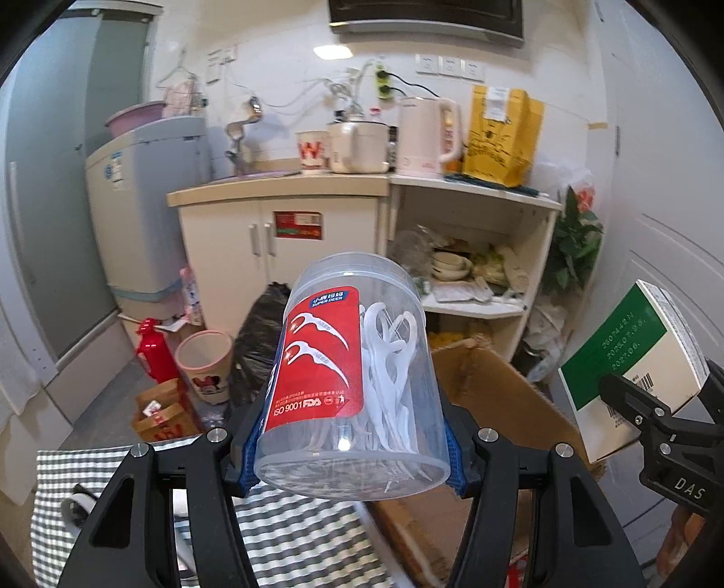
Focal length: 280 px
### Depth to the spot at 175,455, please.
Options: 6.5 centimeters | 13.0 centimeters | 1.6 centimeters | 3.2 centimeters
6.5 centimeters

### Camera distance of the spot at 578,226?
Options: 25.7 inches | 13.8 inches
25.7 inches

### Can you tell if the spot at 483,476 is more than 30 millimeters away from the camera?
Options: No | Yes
Yes

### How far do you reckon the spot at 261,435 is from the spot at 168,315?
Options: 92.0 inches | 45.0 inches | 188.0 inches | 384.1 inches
45.0 inches

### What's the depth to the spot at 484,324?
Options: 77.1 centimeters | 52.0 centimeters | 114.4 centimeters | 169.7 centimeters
114.4 centimeters

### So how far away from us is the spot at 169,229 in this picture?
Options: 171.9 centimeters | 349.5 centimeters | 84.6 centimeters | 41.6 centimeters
84.6 centimeters

